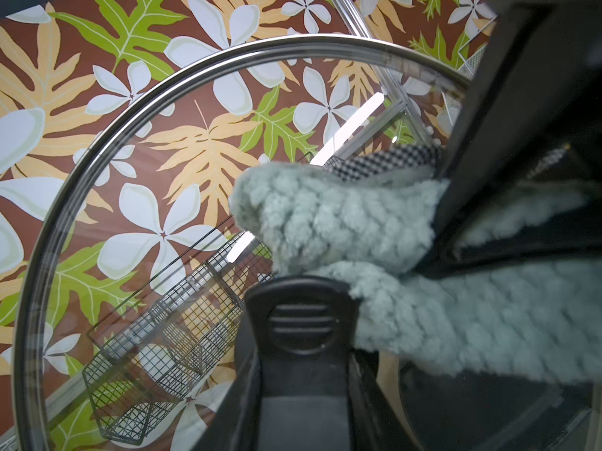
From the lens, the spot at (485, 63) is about 6.9 cm away.
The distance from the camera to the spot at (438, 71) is 13.9 cm.
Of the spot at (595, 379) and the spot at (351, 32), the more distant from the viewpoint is the spot at (351, 32).
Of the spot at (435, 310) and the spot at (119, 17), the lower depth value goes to the spot at (435, 310).
